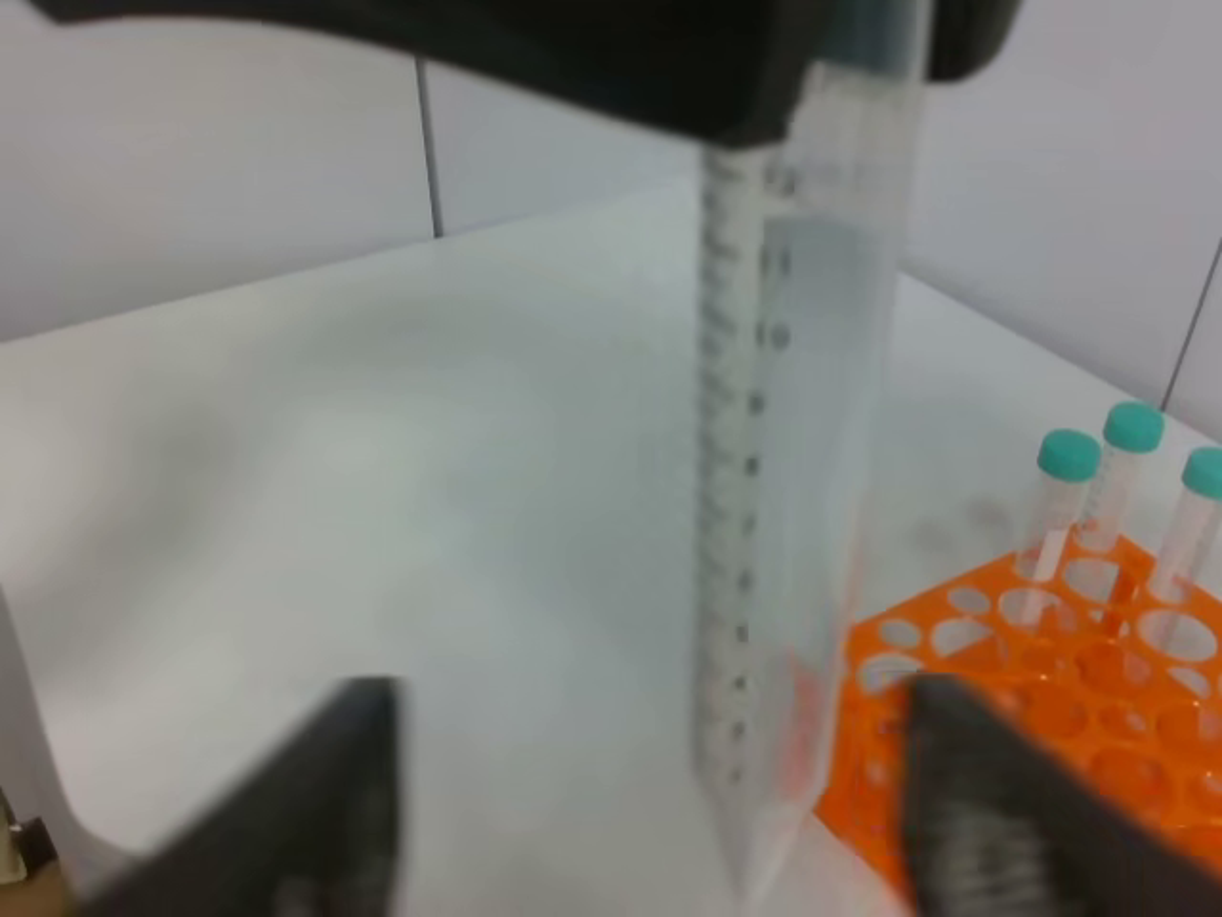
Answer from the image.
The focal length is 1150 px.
Prompt: if the fingers only open to 1 centimetre, is the teal cap located at [1066, 453] too wide for them?
A) No
B) Yes
Response: B) Yes

Prompt: For the test tube located at [1135, 425] to reach the location of the teal cap located at [1066, 453], what distances along the camera's left/right, up/down and forward/back are needed?
A) left by 3.4 centimetres, down by 1.1 centimetres, back by 1.8 centimetres
B) right by 3.4 centimetres, down by 1.1 centimetres, back by 1.8 centimetres
Response: A) left by 3.4 centimetres, down by 1.1 centimetres, back by 1.8 centimetres

